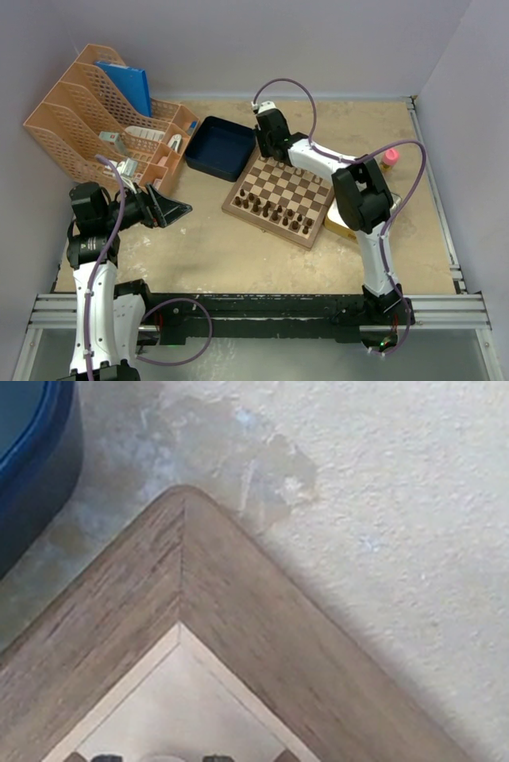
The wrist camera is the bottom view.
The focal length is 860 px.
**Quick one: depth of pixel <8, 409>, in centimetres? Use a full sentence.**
Measured from the camera, pixel <8, 409> is 19.1 centimetres away.

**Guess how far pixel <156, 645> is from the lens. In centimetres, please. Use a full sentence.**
Pixel <156, 645> is at a depth of 17.0 centimetres.

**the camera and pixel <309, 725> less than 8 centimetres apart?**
no

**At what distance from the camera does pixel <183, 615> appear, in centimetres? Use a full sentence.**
Looking through the camera, pixel <183, 615> is about 17.2 centimetres away.

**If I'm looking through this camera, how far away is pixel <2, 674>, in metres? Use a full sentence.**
Pixel <2, 674> is at a depth of 0.164 metres.

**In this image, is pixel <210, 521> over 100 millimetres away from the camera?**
yes

